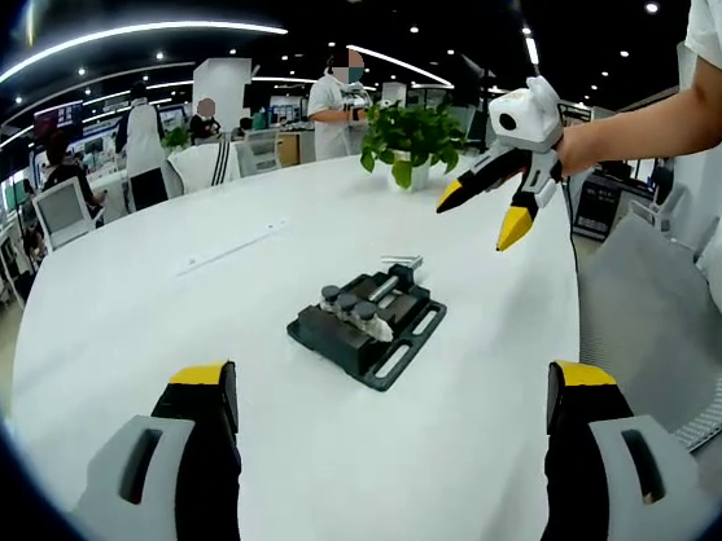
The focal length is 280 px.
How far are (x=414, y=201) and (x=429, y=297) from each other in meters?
0.472

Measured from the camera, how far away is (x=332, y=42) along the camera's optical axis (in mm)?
4040

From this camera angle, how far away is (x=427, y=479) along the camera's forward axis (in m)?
0.163

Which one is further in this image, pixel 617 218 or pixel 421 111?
pixel 617 218

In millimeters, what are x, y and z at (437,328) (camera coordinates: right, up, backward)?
(90, -70, -315)

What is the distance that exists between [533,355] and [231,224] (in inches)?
25.57

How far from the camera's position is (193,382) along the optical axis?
0.079 metres

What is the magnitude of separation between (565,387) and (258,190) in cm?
94.5

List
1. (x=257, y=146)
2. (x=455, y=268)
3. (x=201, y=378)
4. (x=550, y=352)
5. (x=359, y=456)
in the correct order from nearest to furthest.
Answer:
(x=201, y=378) < (x=359, y=456) < (x=550, y=352) < (x=455, y=268) < (x=257, y=146)

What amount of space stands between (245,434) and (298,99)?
22.219 feet

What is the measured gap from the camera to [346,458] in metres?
0.183

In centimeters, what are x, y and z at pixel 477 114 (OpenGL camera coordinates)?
(88.3, 120.0, -172.1)

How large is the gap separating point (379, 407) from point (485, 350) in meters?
0.138

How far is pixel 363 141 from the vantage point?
0.800 m

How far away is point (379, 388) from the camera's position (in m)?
0.240

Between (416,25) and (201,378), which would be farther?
(416,25)

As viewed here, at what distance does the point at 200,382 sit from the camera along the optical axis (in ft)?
0.262

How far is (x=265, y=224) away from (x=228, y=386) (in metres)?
0.559

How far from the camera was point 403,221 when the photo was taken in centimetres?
60.6

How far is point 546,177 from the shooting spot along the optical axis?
226 mm

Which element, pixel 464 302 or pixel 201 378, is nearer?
pixel 201 378

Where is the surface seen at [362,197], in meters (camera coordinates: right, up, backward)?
(0.002, 0.211, -0.772)

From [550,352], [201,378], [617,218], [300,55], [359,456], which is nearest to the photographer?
[201,378]
